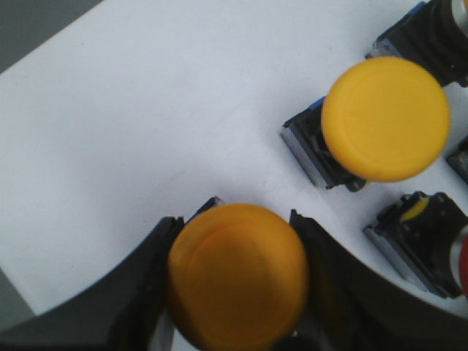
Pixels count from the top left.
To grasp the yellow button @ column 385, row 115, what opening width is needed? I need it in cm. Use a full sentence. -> The physical width of the yellow button @ column 385, row 115 comes out to 3.8 cm.
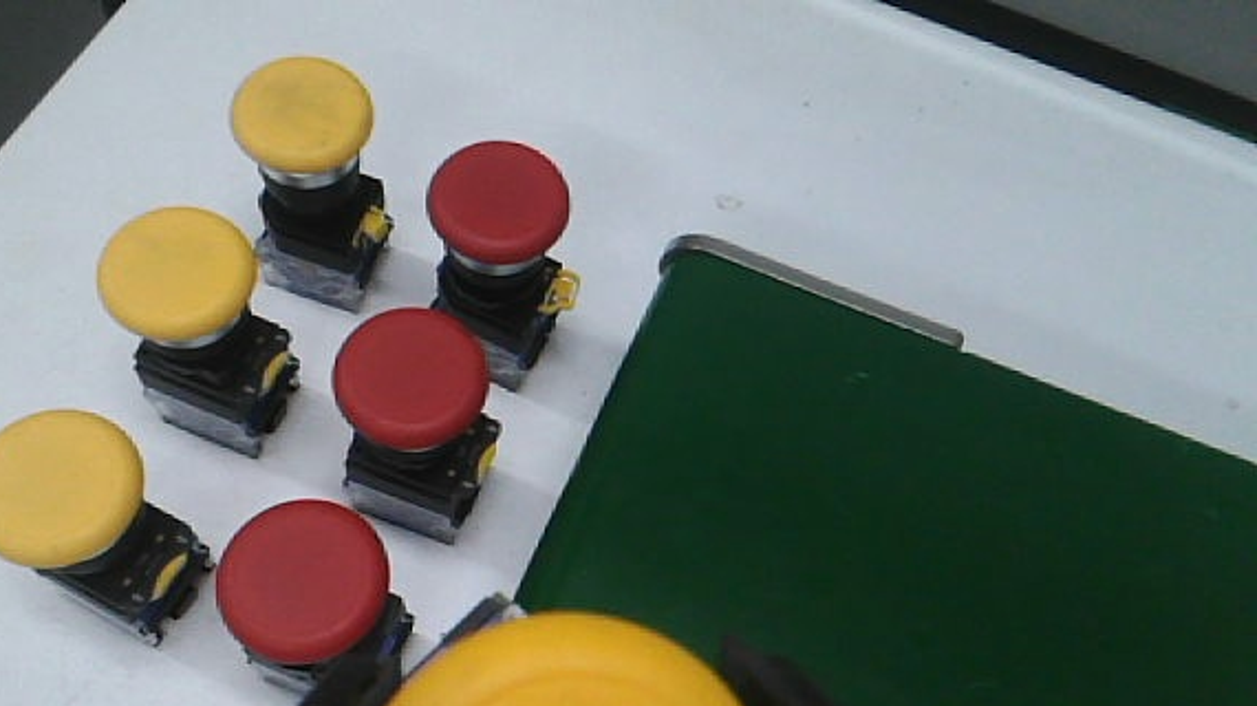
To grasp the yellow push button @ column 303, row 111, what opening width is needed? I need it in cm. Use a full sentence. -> The physical width of the yellow push button @ column 303, row 111 comes out to 3.7 cm.
